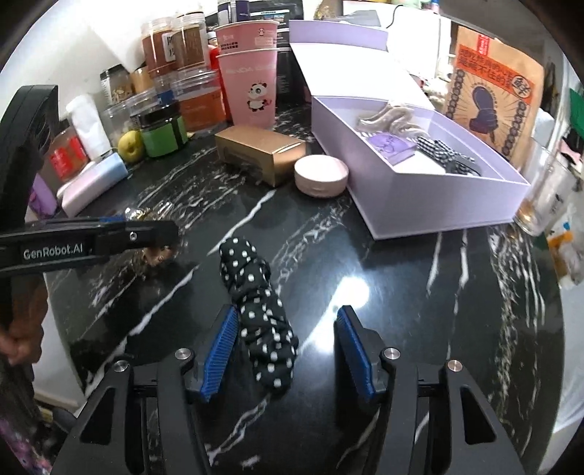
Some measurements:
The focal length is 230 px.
[request] i need the depth for the point at (112, 227)
(A) 96 mm (B) 69 mm (C) 49 mm
[reply] (A)
[request] Pick the farther one: the point at (310, 209) or the point at (303, 384).
(A) the point at (303, 384) (B) the point at (310, 209)
[reply] (B)
[request] Along the viewing direction, how far away is the point at (179, 198)?
(A) 102 mm (B) 24 mm (C) 49 mm (D) 212 mm
[reply] (D)
[request] Are the camera and the point at (144, 106) separated by more than 120 mm?
(A) No (B) Yes
[reply] (B)
[request] For this image, determine the depth of the point at (203, 390).
(A) 132 mm (B) 61 mm
[reply] (B)
[request] For this image, determine the depth of the point at (381, 399).
(A) 205 mm (B) 112 mm (C) 61 mm
[reply] (C)
